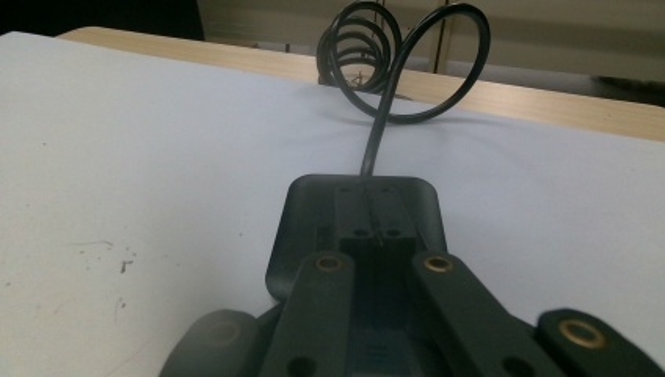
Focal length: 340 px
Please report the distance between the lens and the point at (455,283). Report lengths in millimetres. approximately 66 mm
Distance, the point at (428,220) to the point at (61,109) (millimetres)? approximately 356 mm
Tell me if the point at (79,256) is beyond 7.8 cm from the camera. yes
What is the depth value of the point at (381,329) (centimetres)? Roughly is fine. approximately 9 cm
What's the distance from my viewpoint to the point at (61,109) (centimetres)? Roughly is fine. approximately 31 cm
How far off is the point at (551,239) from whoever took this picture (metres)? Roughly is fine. approximately 0.19 m
